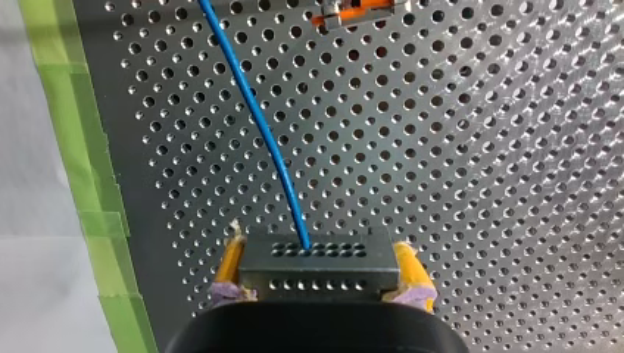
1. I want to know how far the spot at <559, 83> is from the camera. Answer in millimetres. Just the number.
326
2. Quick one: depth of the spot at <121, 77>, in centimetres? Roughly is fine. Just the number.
34
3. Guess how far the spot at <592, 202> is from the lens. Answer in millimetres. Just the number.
365
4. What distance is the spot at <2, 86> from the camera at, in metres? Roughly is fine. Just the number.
0.35
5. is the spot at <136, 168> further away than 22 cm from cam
yep
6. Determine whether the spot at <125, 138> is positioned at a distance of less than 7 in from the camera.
nope
